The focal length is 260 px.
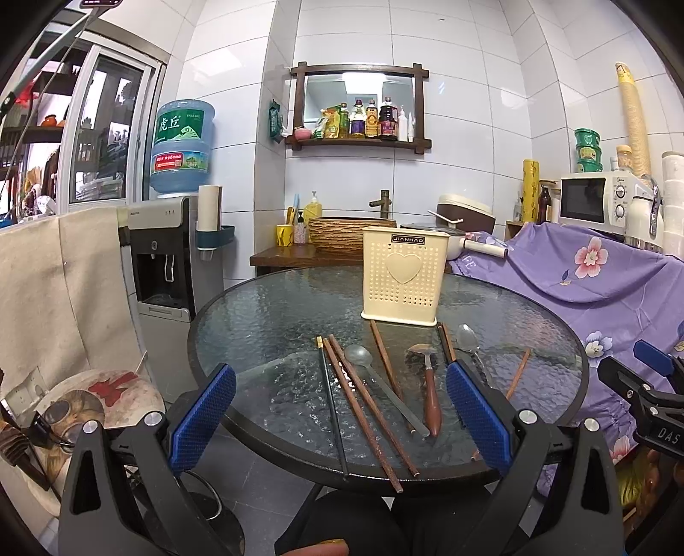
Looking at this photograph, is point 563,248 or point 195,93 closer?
point 563,248

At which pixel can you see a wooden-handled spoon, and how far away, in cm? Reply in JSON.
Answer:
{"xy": [429, 384], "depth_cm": 25.8}

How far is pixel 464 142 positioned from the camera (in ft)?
3.955

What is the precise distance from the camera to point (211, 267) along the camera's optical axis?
1.007 m

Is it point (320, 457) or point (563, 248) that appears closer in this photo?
point (320, 457)

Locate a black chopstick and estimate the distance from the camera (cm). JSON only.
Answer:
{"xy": [331, 406], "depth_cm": 24.3}

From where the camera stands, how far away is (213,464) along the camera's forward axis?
759 millimetres

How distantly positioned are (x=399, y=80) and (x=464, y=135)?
1.604ft

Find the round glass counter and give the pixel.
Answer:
(264, 300)

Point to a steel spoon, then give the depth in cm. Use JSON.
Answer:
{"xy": [465, 340], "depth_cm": 35.6}

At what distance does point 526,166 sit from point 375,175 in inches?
33.97

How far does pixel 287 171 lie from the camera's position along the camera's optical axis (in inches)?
53.16

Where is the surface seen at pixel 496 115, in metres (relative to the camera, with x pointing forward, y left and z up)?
(1.117, -0.931, 1.033)

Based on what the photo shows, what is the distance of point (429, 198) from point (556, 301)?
880 mm

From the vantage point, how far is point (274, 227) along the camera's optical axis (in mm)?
1280

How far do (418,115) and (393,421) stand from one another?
1466 mm

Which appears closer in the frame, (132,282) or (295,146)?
(132,282)

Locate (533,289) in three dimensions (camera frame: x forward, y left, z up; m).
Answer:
(0.755, -0.682, -0.007)

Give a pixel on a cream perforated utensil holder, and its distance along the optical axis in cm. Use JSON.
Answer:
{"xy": [404, 277], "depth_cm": 42.1}

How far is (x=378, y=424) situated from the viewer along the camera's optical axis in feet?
0.727

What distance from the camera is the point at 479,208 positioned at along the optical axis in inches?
43.64

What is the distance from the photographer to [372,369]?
0.308 meters

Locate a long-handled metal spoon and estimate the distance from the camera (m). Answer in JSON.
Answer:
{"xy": [384, 384], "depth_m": 0.281}
